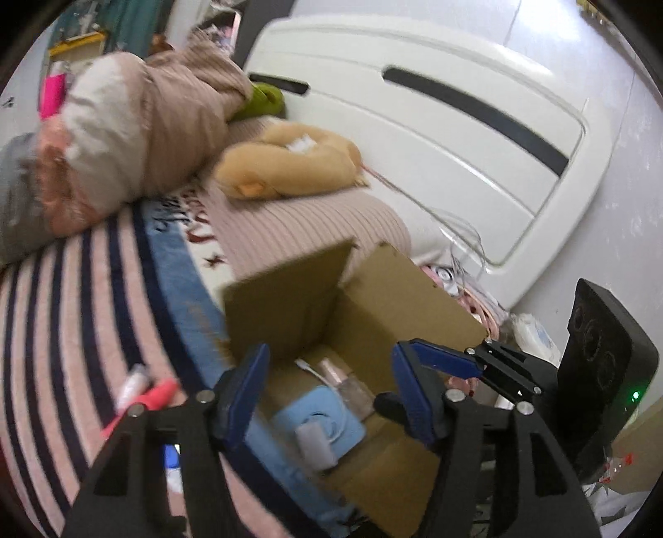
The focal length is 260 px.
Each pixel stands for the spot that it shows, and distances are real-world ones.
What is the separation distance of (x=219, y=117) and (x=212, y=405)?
0.56m

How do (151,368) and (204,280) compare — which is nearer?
(151,368)

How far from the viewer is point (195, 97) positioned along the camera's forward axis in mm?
357

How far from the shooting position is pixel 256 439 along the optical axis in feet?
0.78

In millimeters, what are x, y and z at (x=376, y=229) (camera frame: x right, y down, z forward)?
(76, -82, 408)

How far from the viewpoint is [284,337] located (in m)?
0.27

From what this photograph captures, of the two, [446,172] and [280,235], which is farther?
[446,172]

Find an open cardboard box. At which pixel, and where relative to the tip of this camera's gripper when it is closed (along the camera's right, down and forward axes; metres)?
(398, 298), offset (0.068, -0.016, 0.117)

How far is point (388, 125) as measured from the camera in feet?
1.89

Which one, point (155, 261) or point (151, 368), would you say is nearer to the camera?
point (151, 368)

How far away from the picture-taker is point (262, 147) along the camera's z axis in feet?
1.35

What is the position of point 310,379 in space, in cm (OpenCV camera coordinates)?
(-2.4, 12.3, 29.8)

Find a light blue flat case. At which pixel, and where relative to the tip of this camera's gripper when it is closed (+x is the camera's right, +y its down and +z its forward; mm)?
(332, 418), offset (2, 114, 114)

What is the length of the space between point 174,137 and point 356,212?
394mm

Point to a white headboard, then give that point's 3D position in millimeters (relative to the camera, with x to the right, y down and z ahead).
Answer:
(435, 137), at (253, -344, 504)

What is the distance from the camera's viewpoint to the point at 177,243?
0.41 meters

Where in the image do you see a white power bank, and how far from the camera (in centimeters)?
[315, 441], 21.2 centimeters

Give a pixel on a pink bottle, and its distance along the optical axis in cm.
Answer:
(145, 399), 20.1 cm

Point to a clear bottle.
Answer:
(348, 383)

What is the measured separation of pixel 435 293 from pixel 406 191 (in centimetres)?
44.9

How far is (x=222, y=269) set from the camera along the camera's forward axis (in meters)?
0.39

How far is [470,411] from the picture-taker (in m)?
0.07

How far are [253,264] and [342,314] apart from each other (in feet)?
0.51
